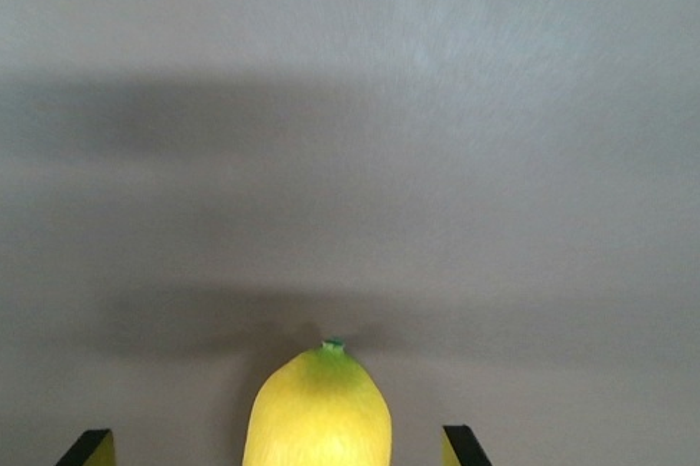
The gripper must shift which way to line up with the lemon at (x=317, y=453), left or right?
My answer: right.
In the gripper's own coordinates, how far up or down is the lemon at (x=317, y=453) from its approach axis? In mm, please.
It's 24 millimeters down.
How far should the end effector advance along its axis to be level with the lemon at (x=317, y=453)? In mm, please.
The lemon at (x=317, y=453) is 33 millimeters ahead.
